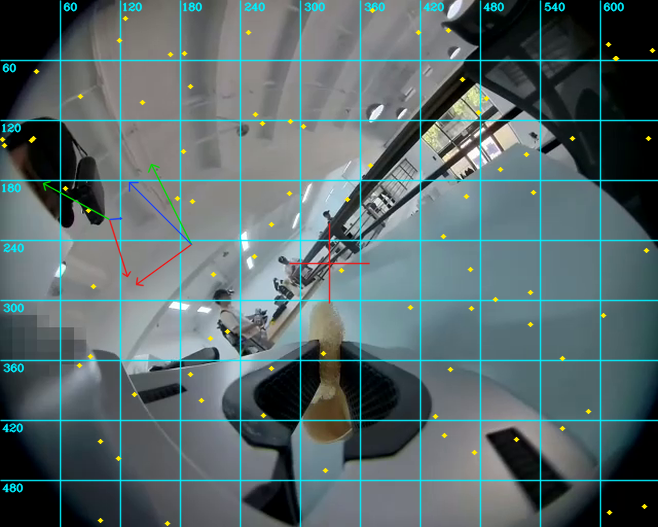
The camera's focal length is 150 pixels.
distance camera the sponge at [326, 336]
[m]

About 0.11m.

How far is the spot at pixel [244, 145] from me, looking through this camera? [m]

Looks like 2.69m.

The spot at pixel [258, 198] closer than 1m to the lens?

no

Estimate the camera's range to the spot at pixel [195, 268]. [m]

It's about 2.18m away.

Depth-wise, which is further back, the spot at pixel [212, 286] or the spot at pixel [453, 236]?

That would be the spot at pixel [212, 286].

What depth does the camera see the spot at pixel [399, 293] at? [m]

It's about 0.31m away.

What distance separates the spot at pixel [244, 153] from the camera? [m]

It's 2.86m away.

